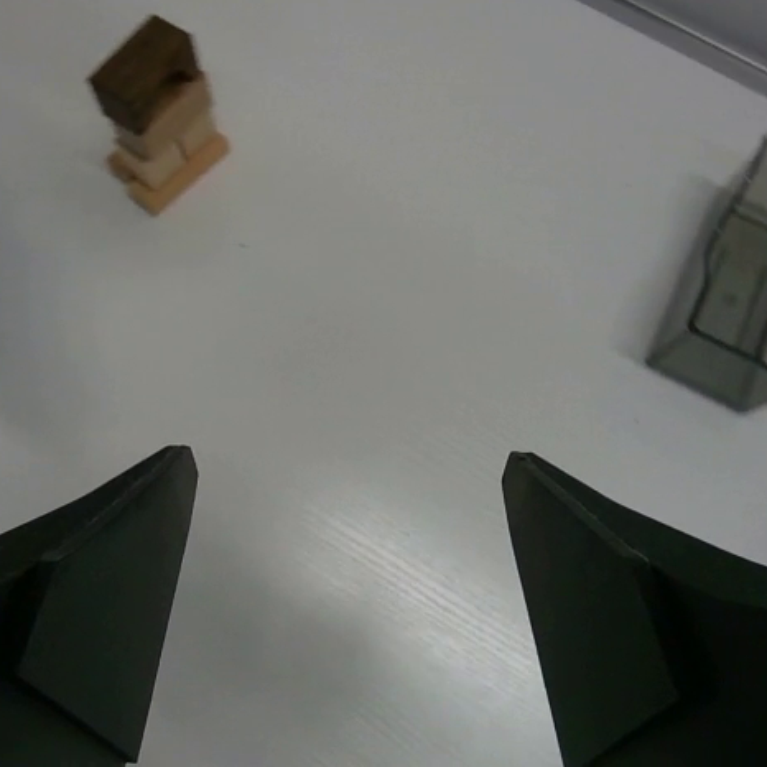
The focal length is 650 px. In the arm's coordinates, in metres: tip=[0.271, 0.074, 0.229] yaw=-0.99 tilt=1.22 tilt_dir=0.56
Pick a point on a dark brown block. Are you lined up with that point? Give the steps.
Dark brown block: at (152, 66)
Spot straight below the gripper: (331, 568)
Error right in the picture ≈ -0.103 m
Error up in the picture ≈ 0.262 m
Picture right, in the arm's axes = (cos(yaw), sin(yaw)) = (cos(-0.99), sin(-0.99)) = (0.549, -0.836)
Picture up, in the arm's axes = (-sin(yaw), cos(yaw)) = (0.836, 0.549)
Move = error right * picture right + error up * picture up = -0.103 * (0.549, -0.836) + 0.262 * (0.836, 0.549) = (0.162, 0.230) m
Goal = tip + move = (0.271, 0.074) + (0.162, 0.230) = (0.433, 0.304) m
Length of the move = sqrt(0.162^2 + 0.230^2) = 0.281 m
Lined up (within 0.02 m)? 0.281 >= 0.02, so no
